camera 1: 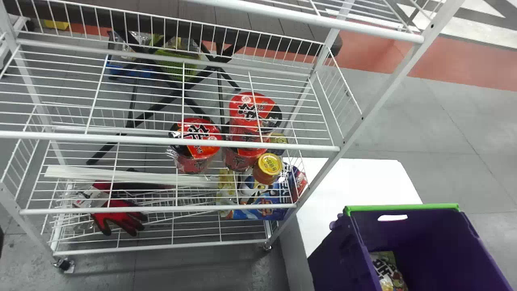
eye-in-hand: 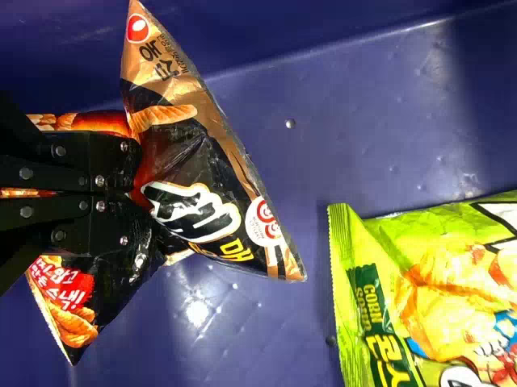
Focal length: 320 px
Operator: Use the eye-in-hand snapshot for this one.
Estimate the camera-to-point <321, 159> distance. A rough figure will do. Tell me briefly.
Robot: Estimated at 215 millimeters.
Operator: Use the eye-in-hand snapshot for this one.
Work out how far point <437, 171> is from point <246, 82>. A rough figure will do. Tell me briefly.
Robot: Looks like 143 millimeters.
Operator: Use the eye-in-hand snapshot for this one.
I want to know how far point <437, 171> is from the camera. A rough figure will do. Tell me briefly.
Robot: About 206 millimeters.
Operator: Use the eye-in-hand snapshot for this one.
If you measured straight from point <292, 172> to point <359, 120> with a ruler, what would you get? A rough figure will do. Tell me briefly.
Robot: My estimate is 58 millimeters.
